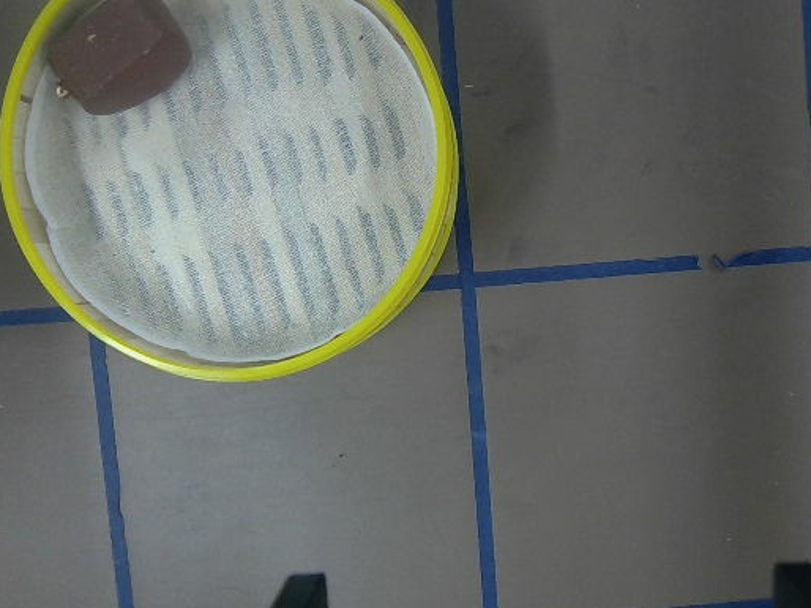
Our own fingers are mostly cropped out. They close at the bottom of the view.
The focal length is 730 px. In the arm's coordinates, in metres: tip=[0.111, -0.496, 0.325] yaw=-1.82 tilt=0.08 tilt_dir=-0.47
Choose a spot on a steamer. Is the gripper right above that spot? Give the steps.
Steamer: pixel (227, 158)
Going straight down, the gripper lands at: (502, 396)
Gap right in the picture ≈ -0.153 m
Gap up in the picture ≈ 0.144 m
Picture right, in the arm's axes = (cos(yaw), sin(yaw)) = (cos(-1.82), sin(-1.82)) = (-0.247, -0.969)
Picture up, in the arm's axes = (-sin(yaw), cos(yaw)) = (0.969, -0.247)
Move = gap right × picture right + gap up × picture up = -0.153 × (-0.247, -0.969) + 0.144 × (0.969, -0.247) = (0.177, 0.113) m
Target = tip + move = (0.111, -0.496) + (0.177, 0.113) = (0.288, -0.383) m
Length of the move = √(0.177² + 0.113²) = 0.210 m
Lined up (within 0.02 m)? 0.210 ≥ 0.02, so no
